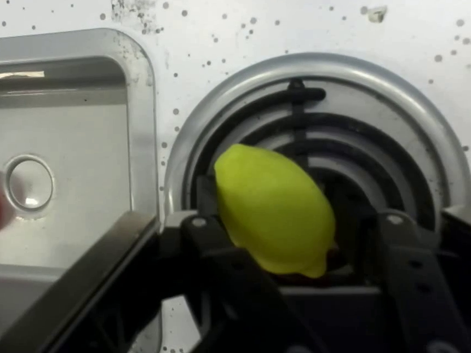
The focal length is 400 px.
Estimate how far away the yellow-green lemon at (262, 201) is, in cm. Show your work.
True size ≈ 5.6 cm
Opposite edges: (216, 161), (326, 256)
Size in the image = sqrt((326 - 216)^2 + (256 - 161)^2) = 145 px
Depth = focal length * true size / size in the image = 400 * 5.6 / 145 = 15.4 cm
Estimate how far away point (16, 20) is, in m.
0.217
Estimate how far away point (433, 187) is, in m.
0.162
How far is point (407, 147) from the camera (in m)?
0.164
